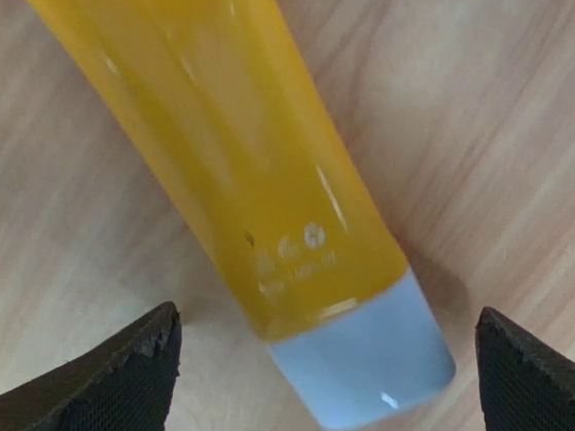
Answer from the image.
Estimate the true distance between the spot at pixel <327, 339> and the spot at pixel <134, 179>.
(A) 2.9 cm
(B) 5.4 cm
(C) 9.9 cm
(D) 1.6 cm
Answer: B
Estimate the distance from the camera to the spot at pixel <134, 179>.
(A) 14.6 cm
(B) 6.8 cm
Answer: A
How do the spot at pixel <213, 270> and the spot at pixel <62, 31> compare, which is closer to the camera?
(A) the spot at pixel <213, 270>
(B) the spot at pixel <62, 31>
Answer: B
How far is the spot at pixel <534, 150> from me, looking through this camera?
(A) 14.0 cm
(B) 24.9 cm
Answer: A
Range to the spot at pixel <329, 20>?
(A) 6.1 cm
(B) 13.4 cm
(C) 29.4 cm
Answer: B
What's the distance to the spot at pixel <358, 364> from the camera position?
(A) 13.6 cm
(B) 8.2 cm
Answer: A
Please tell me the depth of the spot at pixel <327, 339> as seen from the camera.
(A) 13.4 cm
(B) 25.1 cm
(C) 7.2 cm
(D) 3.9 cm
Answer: A
